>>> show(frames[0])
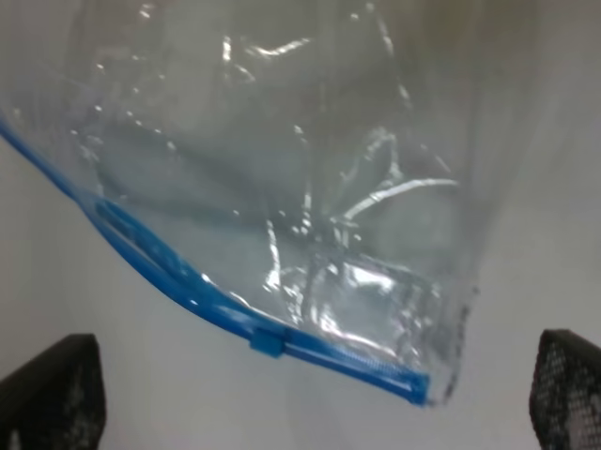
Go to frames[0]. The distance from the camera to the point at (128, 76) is 287 millimetres.
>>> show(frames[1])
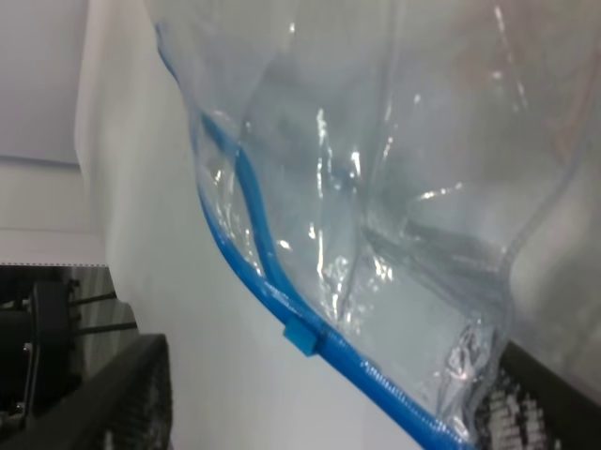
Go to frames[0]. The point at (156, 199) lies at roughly 274 millimetres from the camera.
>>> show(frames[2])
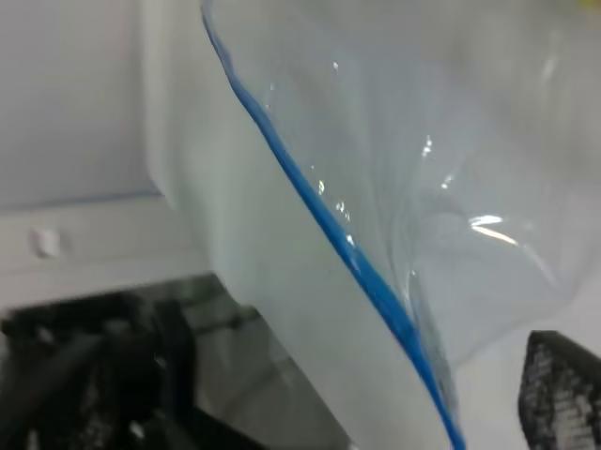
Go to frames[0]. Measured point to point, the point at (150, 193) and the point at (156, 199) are 5 millimetres apart.
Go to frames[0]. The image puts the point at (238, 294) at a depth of 241 millimetres.
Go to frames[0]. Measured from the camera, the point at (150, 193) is 277 millimetres away.
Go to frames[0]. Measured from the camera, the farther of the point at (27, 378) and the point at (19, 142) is the point at (19, 142).
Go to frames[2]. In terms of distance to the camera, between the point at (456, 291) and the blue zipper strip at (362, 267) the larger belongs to the blue zipper strip at (362, 267).
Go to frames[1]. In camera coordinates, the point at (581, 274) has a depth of 119 millimetres.
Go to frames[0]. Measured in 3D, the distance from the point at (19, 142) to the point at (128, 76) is 117 millimetres.
